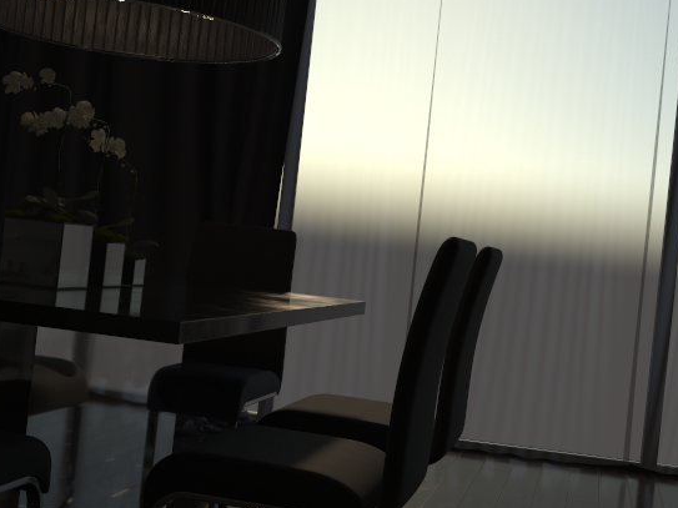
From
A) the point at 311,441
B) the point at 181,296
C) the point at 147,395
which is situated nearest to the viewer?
the point at 311,441

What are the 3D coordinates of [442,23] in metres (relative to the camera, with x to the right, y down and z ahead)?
(0.51, -1.14, 5.40)

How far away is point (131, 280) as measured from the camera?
9.60 feet

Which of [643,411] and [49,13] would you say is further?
[643,411]

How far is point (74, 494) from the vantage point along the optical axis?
2.64 m

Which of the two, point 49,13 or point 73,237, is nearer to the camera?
point 73,237

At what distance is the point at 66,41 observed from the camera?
312cm

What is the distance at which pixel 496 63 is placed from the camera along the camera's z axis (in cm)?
534

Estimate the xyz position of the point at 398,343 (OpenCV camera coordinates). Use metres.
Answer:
(0.29, 0.44, 5.41)

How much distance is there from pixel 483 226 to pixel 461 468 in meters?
1.21

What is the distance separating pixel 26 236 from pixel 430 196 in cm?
315

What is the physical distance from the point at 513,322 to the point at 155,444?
2605mm

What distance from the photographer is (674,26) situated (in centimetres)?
525

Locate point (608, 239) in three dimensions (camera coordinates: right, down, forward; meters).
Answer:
(1.29, -0.07, 5.24)

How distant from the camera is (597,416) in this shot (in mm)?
5258

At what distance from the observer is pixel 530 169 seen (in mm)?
5326

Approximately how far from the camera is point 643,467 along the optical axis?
525cm

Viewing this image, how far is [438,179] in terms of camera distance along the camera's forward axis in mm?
5406

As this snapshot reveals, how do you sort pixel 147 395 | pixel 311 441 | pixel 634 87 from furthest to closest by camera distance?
pixel 634 87 → pixel 147 395 → pixel 311 441

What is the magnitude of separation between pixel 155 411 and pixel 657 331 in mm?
2981

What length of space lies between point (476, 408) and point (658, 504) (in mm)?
1061

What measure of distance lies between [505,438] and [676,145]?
1639mm
